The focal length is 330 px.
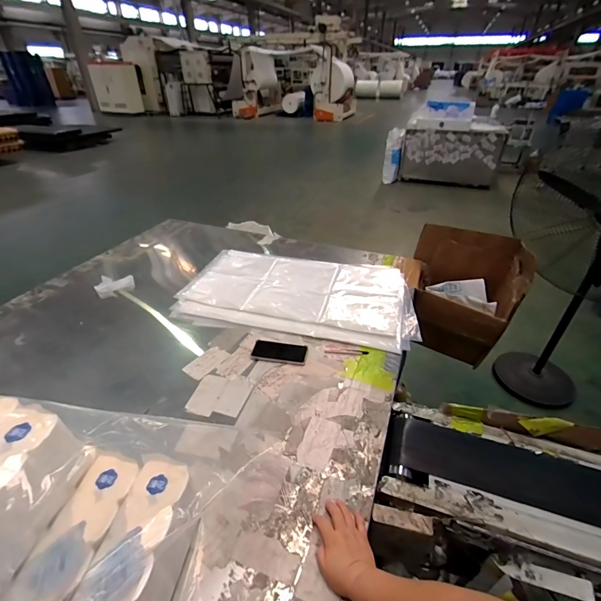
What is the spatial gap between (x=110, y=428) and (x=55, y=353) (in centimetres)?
65.2

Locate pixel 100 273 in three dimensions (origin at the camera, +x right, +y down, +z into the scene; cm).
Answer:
(-88.1, -11.9, 146.7)

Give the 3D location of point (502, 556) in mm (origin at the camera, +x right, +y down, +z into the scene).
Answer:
(368, 467, 608)

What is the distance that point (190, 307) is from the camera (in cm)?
116.9

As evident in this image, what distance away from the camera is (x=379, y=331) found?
1.092 meters

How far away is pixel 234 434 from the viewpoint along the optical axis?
784mm

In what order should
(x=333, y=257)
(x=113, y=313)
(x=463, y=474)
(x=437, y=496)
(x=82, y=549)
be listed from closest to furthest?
(x=82, y=549), (x=437, y=496), (x=463, y=474), (x=113, y=313), (x=333, y=257)

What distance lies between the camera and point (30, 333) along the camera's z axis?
1075 mm

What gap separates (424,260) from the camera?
1.525 meters

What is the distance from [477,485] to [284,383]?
1.630 ft

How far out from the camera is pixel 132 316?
1226mm

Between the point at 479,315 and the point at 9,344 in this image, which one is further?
the point at 479,315

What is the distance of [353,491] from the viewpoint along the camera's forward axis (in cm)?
68.2

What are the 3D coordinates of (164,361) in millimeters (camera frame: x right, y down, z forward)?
(-434, 195, 1062)

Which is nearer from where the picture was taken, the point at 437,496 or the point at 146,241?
the point at 437,496

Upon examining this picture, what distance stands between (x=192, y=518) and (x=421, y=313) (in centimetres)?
114.5

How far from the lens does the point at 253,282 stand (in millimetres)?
1269

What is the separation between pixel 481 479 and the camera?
0.728m

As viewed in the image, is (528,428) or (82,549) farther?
(528,428)

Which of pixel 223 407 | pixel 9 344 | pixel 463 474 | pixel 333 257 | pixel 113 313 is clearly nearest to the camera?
pixel 463 474

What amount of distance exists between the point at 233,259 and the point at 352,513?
43.97 inches

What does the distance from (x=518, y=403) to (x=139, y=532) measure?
6.496 ft

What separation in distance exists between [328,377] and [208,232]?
3.571 feet
